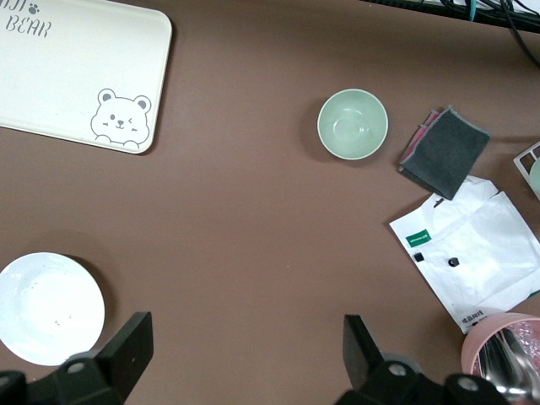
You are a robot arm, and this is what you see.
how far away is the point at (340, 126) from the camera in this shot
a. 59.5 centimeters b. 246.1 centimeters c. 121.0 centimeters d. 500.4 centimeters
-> a
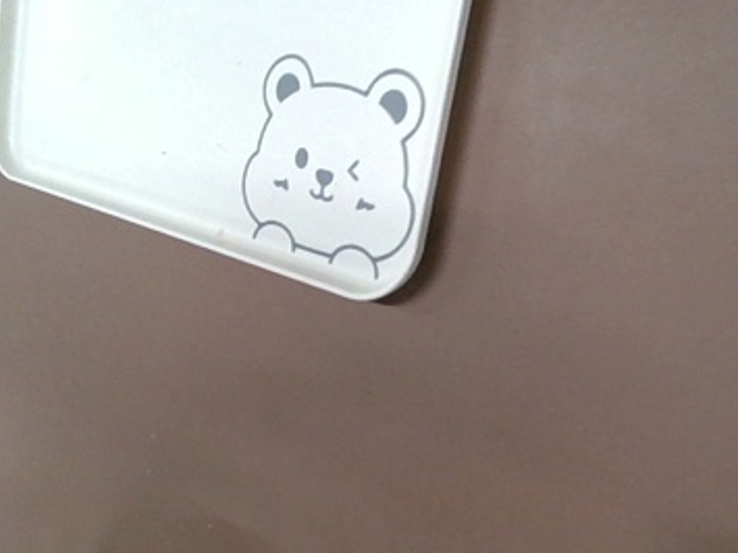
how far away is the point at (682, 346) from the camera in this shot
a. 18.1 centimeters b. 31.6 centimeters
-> b
